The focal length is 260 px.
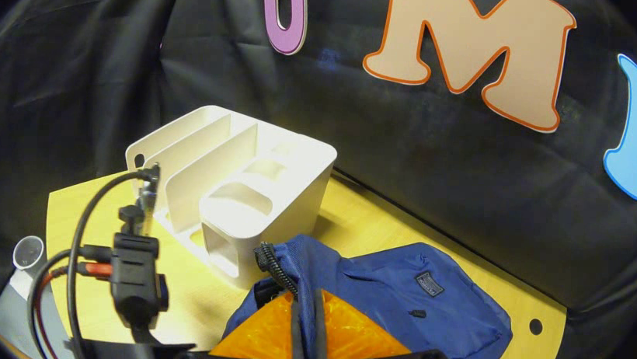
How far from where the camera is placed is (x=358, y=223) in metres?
0.548

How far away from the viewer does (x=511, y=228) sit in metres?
0.396

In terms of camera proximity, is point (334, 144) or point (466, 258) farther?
point (334, 144)

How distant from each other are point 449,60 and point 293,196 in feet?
1.184

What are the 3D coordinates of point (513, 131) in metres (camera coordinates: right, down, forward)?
(0.338, -0.096, 0.326)

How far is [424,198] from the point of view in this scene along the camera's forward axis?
52.5 cm

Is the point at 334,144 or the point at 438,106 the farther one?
the point at 334,144

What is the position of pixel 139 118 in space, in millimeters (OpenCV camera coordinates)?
(-764, -305, 835)

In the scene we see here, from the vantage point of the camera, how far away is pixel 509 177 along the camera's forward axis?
366mm

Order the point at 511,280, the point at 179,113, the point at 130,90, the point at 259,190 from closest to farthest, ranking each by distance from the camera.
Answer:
the point at 259,190
the point at 511,280
the point at 130,90
the point at 179,113

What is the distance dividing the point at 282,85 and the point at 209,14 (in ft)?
1.572

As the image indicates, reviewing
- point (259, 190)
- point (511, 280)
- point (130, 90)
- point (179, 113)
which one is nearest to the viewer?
point (259, 190)

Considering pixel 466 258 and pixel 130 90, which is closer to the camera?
pixel 466 258

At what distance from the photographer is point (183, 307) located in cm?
27.7

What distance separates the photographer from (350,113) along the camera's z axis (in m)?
0.552

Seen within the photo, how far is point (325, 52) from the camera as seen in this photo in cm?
50.3

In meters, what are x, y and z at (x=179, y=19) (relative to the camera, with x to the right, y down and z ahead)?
(-0.528, -0.711, 0.657)

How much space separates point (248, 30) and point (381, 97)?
533 millimetres

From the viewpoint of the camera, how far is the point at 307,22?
0.459 metres

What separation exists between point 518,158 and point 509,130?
6.0 cm

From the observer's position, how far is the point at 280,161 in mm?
399

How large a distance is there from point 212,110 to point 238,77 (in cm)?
35.5

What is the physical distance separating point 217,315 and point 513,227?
570 millimetres
